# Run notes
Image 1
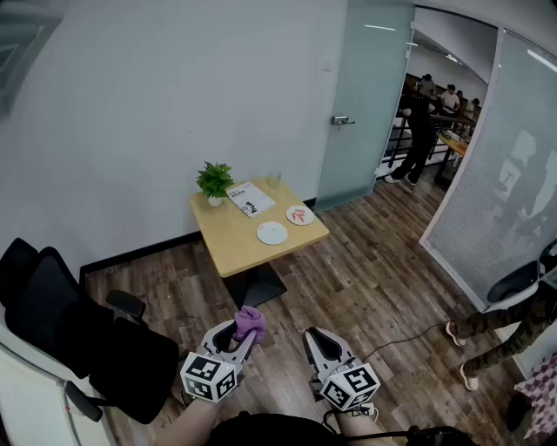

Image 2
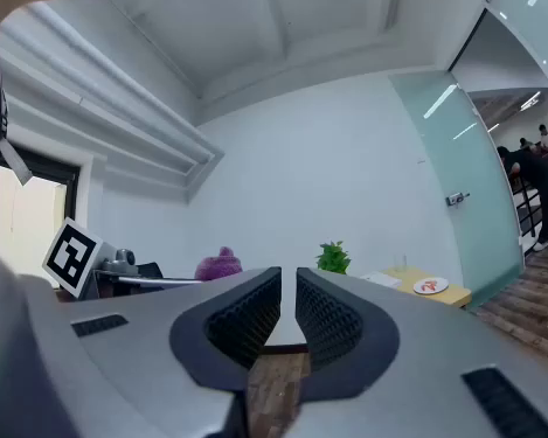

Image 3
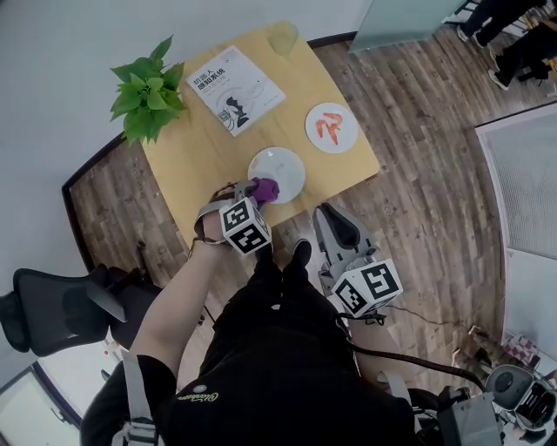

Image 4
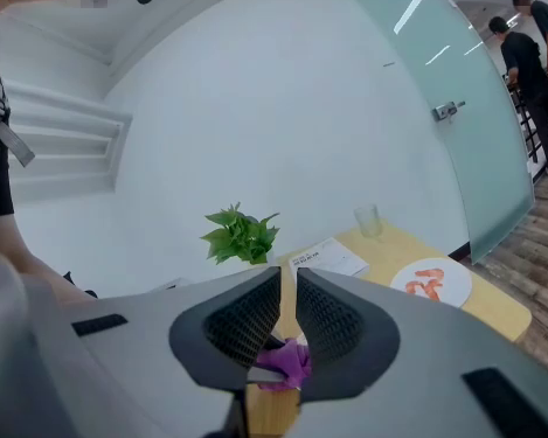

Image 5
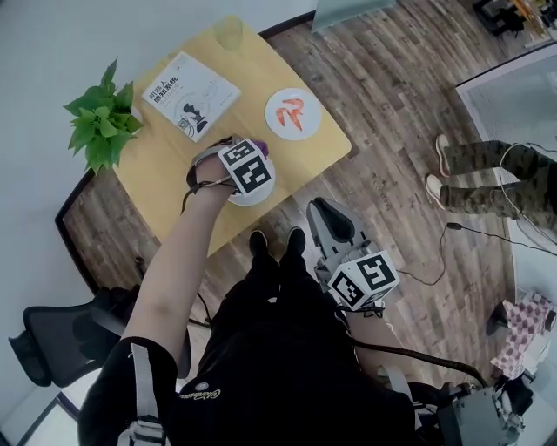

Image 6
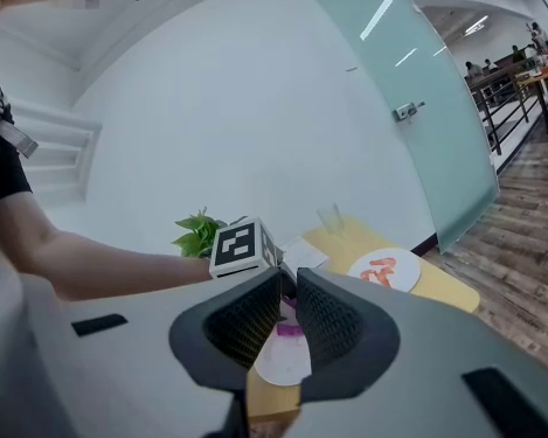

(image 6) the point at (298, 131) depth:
3 ft
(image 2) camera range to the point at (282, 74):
6 ft
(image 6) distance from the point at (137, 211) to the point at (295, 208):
4 ft
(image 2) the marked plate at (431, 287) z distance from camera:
2 ft
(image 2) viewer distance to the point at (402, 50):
4 ft
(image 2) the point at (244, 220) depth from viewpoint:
5 ft
